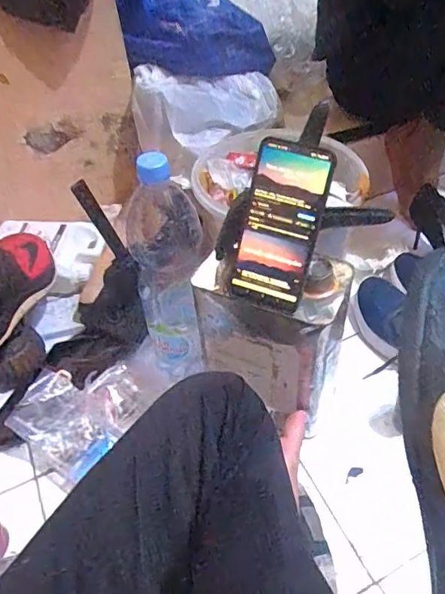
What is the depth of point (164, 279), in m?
0.589
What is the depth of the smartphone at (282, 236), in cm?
51.3
